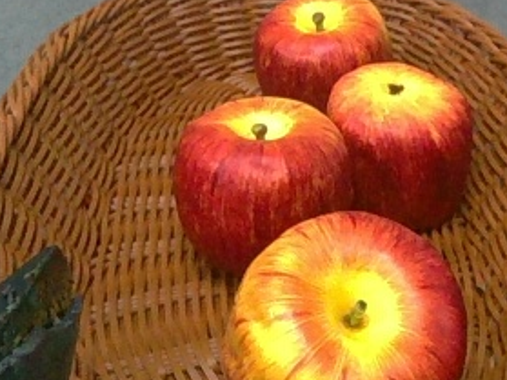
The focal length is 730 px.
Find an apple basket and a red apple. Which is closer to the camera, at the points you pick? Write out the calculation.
Apple basket: pixel (68, 168), depth ~ 32.2 cm
Red apple: pixel (262, 162), depth ~ 25.9 cm
Compare the depths: 25.9 < 32.2
Closer to the camera: red apple
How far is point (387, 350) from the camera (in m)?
0.193
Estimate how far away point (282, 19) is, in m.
0.364
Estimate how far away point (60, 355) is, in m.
0.092
